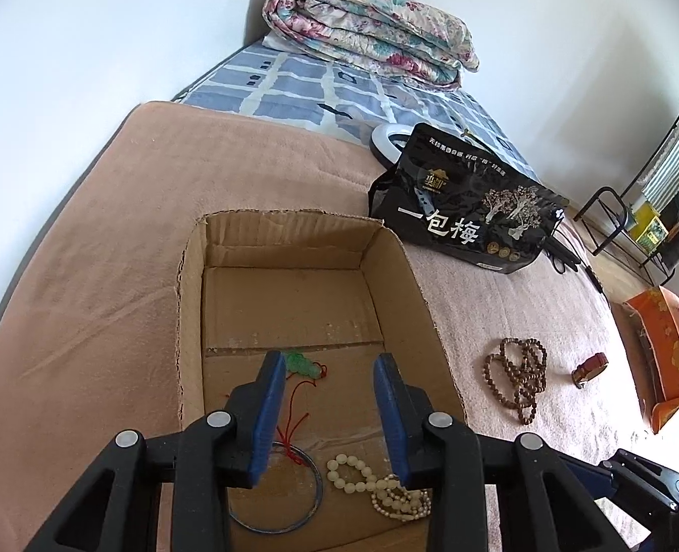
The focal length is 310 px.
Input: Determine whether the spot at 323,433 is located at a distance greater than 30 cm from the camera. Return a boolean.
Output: False
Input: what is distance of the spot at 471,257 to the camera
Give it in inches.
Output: Close to 14.8 in.
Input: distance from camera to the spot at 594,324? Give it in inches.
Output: It's about 17.0 in away.
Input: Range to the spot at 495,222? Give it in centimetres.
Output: Approximately 34.5 cm.
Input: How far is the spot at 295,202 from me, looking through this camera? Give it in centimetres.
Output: The depth is 35.5 cm.
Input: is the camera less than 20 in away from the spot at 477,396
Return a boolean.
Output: True
